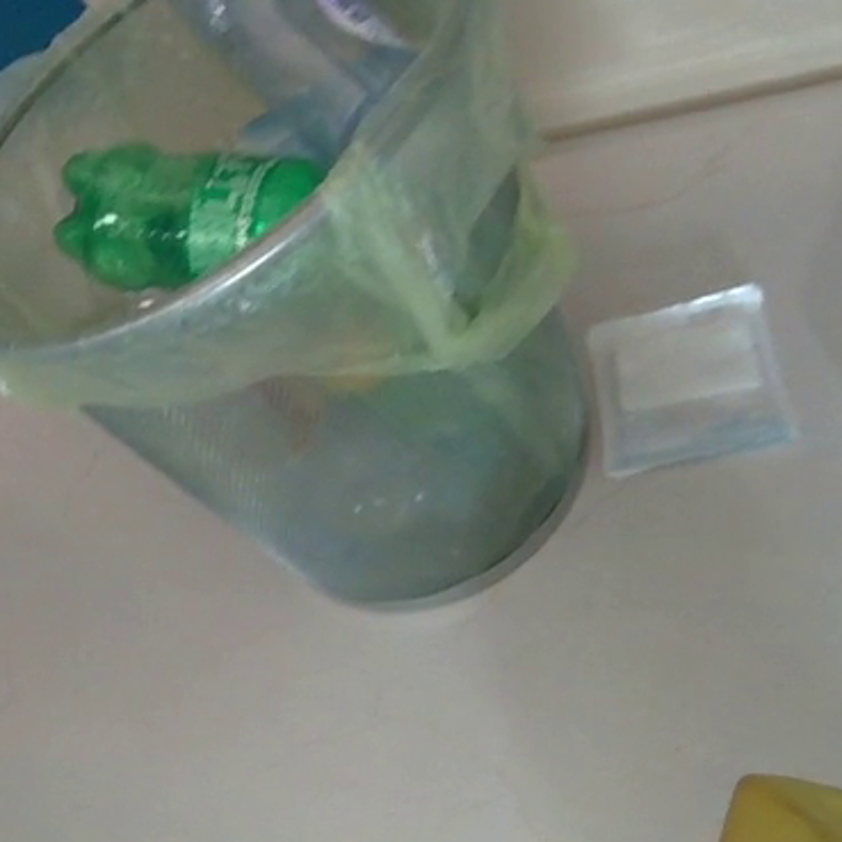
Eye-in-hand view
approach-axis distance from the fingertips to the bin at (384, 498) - 30.6 centimetres
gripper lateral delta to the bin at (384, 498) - Right: 4.1 centimetres
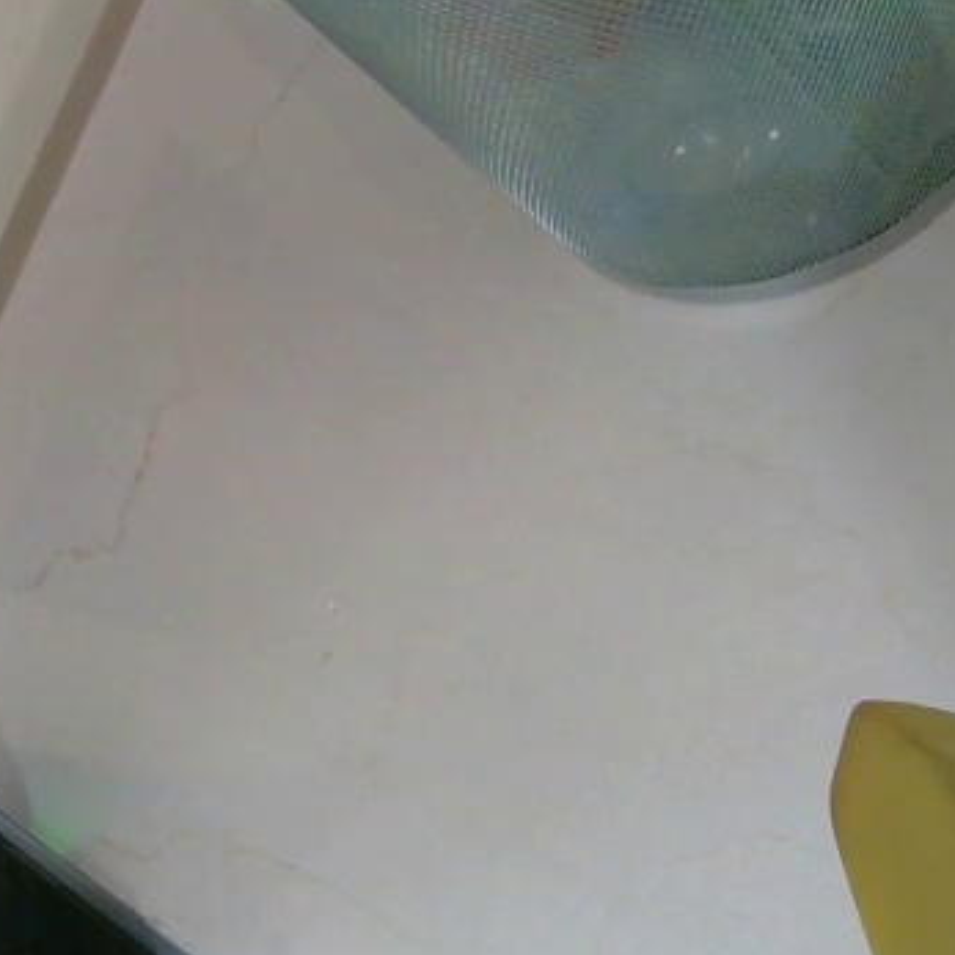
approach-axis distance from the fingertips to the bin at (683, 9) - 22.7 centimetres
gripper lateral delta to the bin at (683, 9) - Right: 8.4 centimetres
